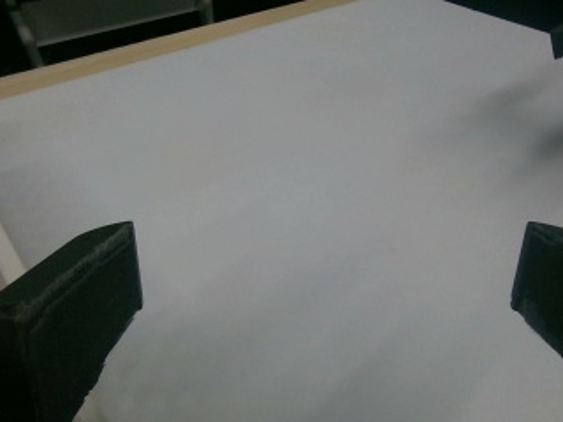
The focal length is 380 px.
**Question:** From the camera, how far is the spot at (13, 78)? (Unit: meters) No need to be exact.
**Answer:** 0.42 meters

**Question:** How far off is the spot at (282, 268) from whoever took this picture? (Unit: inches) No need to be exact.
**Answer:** 9 inches

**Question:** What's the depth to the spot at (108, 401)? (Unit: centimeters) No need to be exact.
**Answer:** 17 centimeters

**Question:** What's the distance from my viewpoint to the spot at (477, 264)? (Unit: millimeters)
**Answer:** 227 millimeters

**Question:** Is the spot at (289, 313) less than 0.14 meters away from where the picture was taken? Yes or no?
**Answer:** No

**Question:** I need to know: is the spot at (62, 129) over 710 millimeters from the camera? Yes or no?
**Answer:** No

